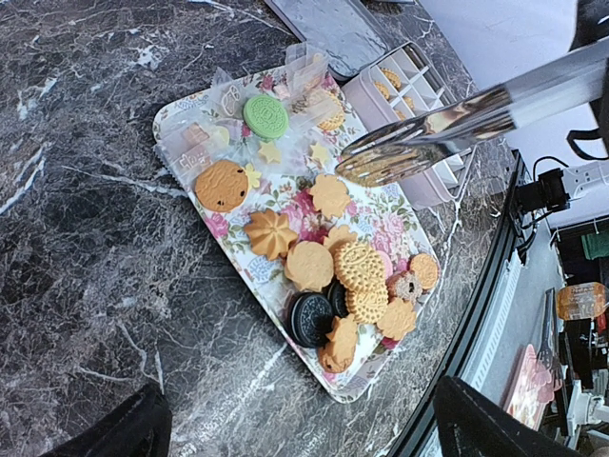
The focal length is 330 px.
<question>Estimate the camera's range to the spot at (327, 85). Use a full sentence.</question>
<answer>The spot at (327, 85) appears at a camera distance of 0.340 m.</answer>
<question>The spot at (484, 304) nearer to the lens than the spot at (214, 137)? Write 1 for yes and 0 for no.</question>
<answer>0</answer>
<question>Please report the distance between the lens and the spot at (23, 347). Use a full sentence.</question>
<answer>Along the camera's viewing axis, the spot at (23, 347) is 0.151 m out.</answer>
